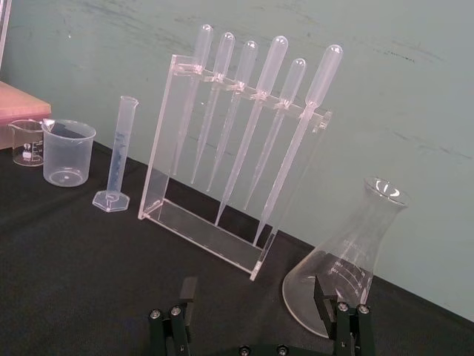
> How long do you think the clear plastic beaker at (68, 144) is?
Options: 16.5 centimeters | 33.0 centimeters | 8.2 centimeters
8.2 centimeters
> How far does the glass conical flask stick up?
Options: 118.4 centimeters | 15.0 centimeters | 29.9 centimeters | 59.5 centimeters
15.0 centimeters
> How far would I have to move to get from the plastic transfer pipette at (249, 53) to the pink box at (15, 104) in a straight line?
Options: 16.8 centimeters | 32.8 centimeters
32.8 centimeters
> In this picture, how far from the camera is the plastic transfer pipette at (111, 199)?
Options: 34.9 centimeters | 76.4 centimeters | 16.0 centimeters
34.9 centimeters
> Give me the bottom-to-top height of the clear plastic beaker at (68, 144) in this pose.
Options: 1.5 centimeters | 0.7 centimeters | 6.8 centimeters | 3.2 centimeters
6.8 centimeters
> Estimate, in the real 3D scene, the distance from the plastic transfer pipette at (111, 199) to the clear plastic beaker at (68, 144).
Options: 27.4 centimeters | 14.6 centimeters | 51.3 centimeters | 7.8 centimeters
7.8 centimeters
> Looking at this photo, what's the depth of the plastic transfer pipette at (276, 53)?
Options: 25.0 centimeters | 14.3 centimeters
25.0 centimeters
